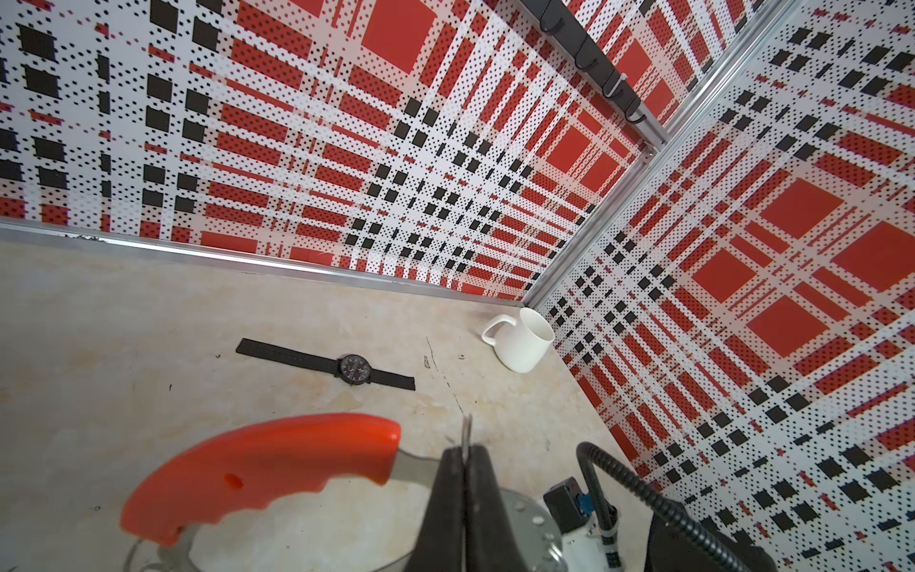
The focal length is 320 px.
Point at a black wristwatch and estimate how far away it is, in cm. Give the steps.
Pixel: (350, 368)
Endpoints: (242, 338), (414, 386)
Apparent size = sqrt((414 - 242)^2 + (386 - 338)^2) = 179 px
Actual size ≈ 22.0 cm
Depth = focal length * actual size / apparent size = 320 * 22.0 / 179 = 39.3 cm
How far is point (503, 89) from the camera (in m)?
0.482
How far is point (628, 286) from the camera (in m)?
0.713
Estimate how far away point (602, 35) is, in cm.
47.7
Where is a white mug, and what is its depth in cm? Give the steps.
Pixel: (522, 340)
Endpoints: (498, 356), (542, 317)
Apparent size = sqrt((542 - 498)^2 + (356 - 317)^2) = 59 px
Actual size ≈ 11.4 cm
Depth = focal length * actual size / apparent size = 320 * 11.4 / 59 = 61.8 cm
